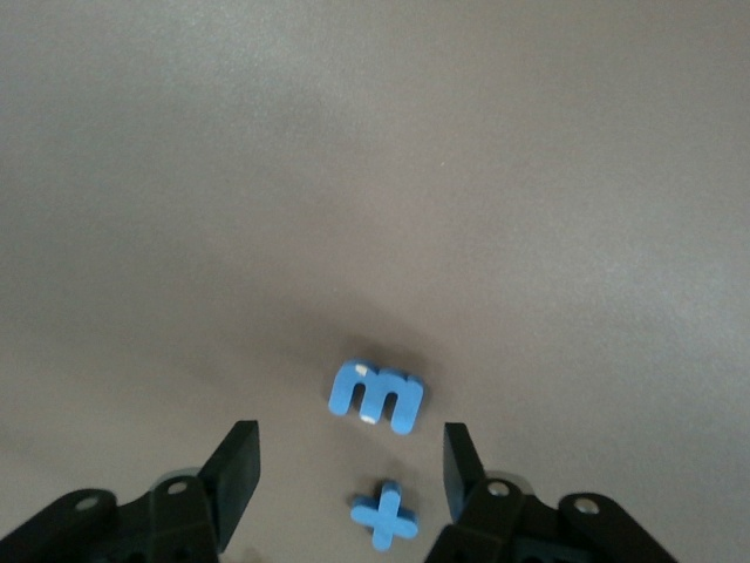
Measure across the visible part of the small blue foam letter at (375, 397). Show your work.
Real size ≈ 2.4 cm
Endpoints: (368, 422), (384, 369)
Size in the image = √((384 - 368)² + (422 - 369)²) = 55 px
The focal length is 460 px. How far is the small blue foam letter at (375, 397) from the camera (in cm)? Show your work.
Distance = focal length · real size / size in the image = 460 · 2.4 / 55 = 20.1 cm
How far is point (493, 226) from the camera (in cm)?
17.8
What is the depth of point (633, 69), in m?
0.164
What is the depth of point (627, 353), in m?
0.181
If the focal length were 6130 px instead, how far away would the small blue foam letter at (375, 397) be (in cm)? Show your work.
Distance = focal length · real size / size in the image = 6130 · 2.4 / 55 = 267.5 cm
